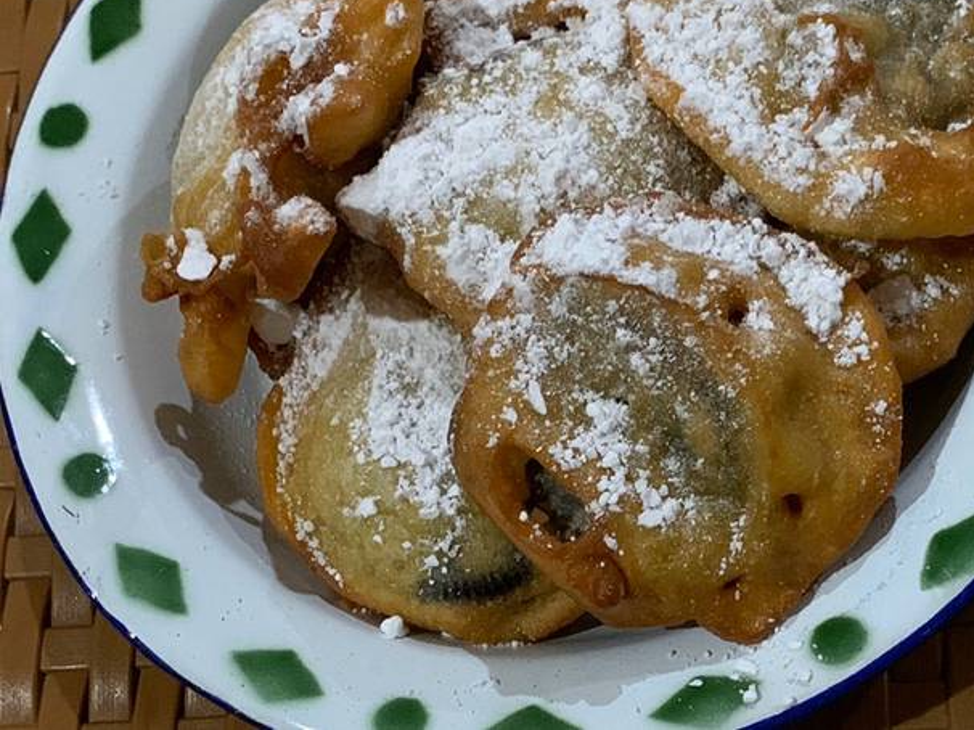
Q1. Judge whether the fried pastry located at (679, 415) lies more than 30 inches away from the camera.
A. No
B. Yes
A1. A. No

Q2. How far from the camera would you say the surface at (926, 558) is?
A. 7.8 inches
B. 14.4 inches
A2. B. 14.4 inches

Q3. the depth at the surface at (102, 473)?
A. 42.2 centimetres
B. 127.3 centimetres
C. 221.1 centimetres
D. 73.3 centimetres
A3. A. 42.2 centimetres

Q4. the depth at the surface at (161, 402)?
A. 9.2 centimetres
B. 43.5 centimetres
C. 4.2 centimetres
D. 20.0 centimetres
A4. B. 43.5 centimetres

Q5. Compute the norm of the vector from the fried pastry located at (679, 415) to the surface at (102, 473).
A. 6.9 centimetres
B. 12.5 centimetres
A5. B. 12.5 centimetres

